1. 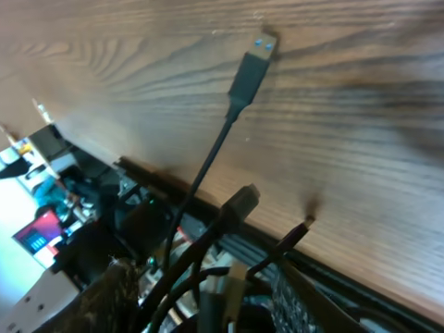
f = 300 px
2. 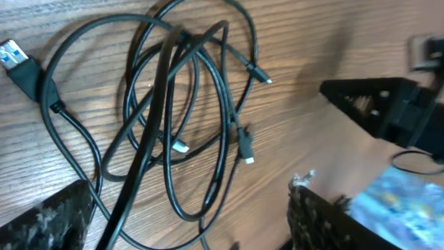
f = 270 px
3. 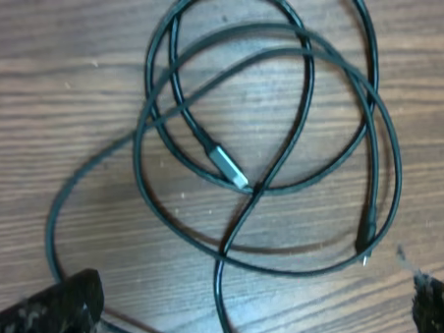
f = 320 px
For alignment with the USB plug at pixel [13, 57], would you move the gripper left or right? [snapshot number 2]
left
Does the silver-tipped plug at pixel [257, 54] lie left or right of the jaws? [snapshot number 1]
right
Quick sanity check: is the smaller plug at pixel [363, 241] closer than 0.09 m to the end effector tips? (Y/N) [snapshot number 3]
N
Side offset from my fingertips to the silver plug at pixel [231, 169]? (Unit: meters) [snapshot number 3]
0.018 m to the left
